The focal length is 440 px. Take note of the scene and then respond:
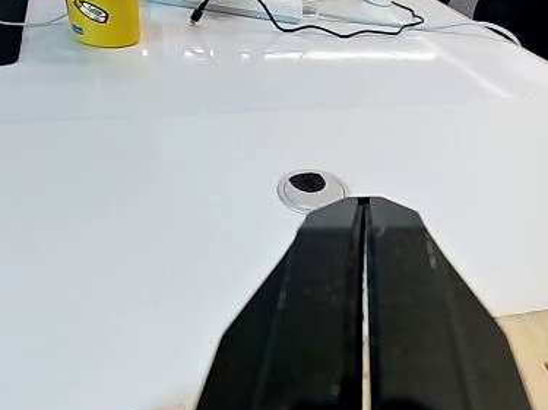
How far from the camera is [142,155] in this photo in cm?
37.4

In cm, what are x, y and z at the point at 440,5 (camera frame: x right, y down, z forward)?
(35.0, -42.6, 87.2)

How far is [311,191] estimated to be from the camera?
35.0cm

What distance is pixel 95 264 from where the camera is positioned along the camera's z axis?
0.941 ft

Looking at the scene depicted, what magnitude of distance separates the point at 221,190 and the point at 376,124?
19.3cm

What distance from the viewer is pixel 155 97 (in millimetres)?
451

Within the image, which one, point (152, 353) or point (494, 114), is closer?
point (152, 353)

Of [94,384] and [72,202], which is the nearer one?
[94,384]

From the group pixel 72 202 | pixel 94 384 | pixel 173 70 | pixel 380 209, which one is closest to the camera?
pixel 380 209

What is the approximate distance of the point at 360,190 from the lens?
1.180 ft

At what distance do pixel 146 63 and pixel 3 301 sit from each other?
0.31m

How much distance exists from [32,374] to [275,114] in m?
0.29

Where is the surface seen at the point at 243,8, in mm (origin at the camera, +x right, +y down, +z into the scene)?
(-44, -293, 661)

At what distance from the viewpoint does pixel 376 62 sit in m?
0.59

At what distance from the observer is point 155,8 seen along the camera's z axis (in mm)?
637

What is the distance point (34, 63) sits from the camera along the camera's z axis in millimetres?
476

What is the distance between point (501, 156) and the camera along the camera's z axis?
1.393 ft

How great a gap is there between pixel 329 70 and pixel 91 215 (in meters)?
0.34

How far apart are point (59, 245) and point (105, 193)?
53 mm

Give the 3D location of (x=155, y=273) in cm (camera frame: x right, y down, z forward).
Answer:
(-6.8, 4.0, 28.4)

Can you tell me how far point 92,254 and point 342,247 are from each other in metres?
0.25

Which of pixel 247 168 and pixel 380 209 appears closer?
pixel 380 209

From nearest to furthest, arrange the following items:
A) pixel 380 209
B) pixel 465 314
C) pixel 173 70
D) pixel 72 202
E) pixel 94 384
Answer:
pixel 465 314, pixel 380 209, pixel 94 384, pixel 72 202, pixel 173 70
